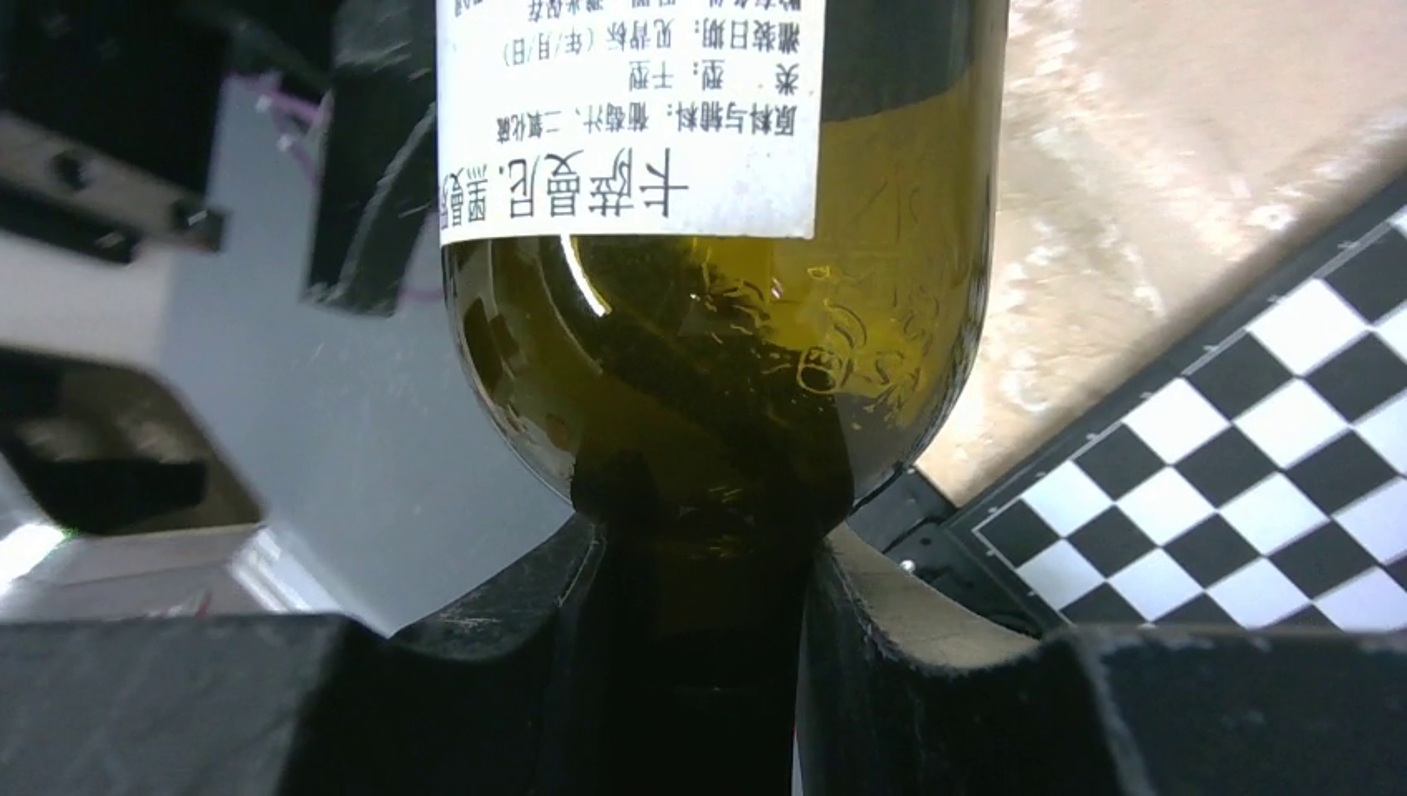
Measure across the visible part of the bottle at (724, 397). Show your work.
True span ≈ 6.8 cm
Edge pixels: (480, 397), (956, 397)
Apparent span = 956 - 480 = 476 px
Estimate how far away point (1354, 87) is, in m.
0.334
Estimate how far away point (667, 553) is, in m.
0.103
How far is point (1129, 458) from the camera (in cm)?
39.9
